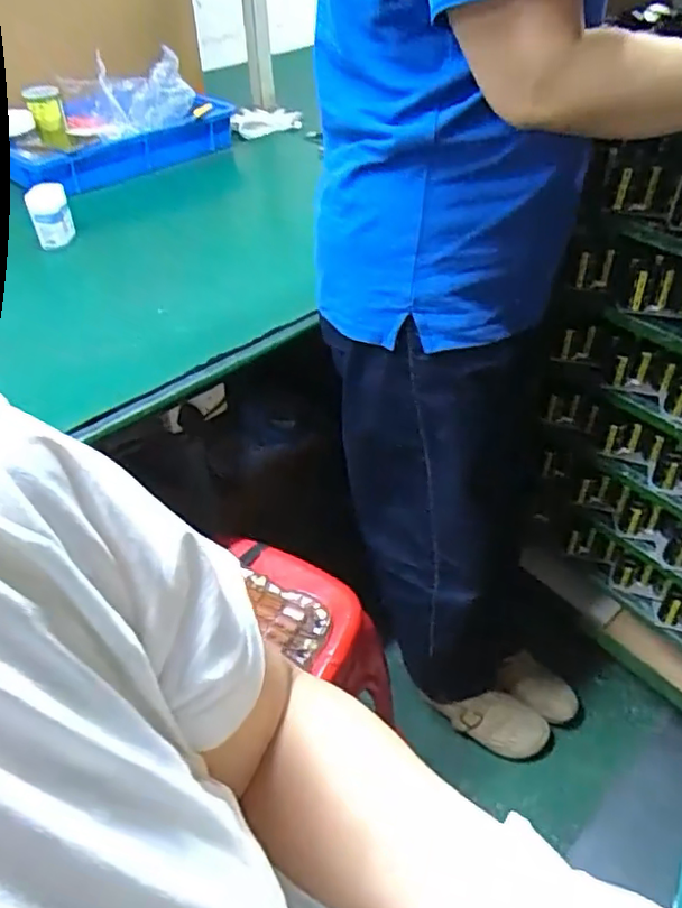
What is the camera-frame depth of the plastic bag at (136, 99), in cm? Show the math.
Edges: (63, 109), (194, 91)
Real span across the line of sight ≈ 26.5 cm
Span in pixels = √((194 - 63)² + (109 - 91)²) = 132 px
Focal length ≈ 690 px
Depth = focal length × real span / span in pixels = 690 × 26.5 / 132 = 138.5 cm
